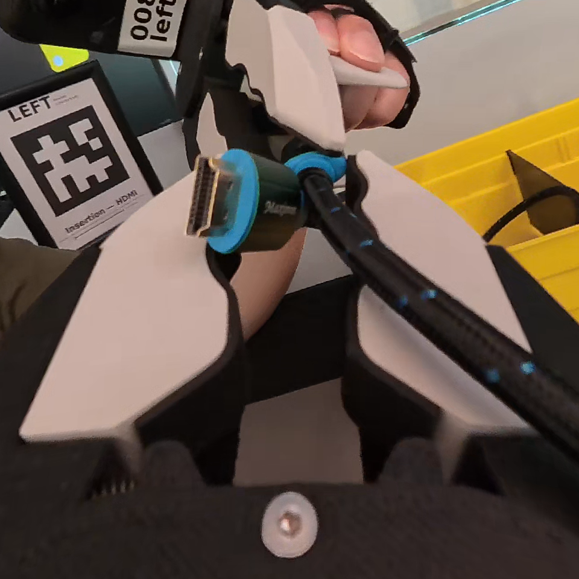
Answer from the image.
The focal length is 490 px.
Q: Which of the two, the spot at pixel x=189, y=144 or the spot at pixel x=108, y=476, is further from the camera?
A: The spot at pixel x=189, y=144, I'd say.
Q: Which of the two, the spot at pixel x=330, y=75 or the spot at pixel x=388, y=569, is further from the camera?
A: The spot at pixel x=330, y=75, I'd say.
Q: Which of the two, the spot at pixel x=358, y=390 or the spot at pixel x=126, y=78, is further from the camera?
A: The spot at pixel x=126, y=78, I'd say.
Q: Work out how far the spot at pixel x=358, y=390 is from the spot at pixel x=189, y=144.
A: They're about 17.3 centimeters apart.
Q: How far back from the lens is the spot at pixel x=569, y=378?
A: Its depth is about 7.3 centimeters.
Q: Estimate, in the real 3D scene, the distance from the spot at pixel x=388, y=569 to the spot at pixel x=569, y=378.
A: ~3.9 centimeters
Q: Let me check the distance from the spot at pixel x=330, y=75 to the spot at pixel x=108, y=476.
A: About 11.0 centimeters apart.
